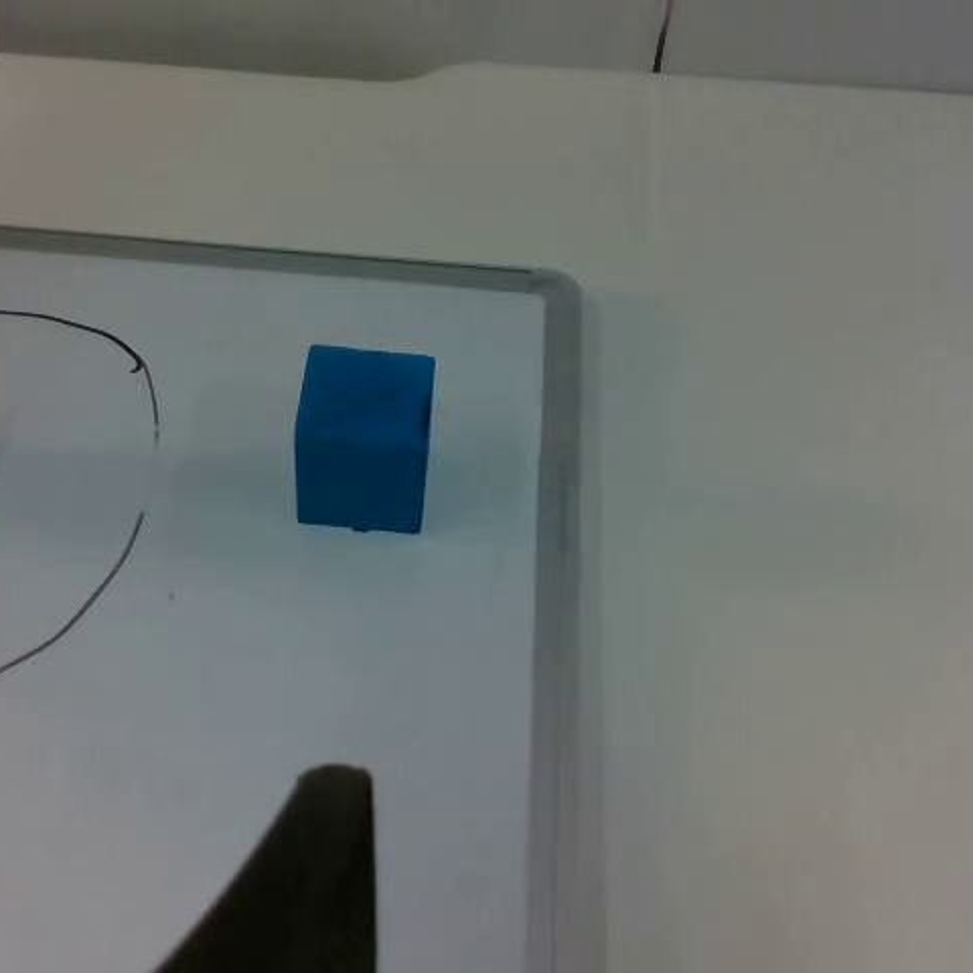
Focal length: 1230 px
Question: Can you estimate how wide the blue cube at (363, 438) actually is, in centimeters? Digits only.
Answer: 4.9

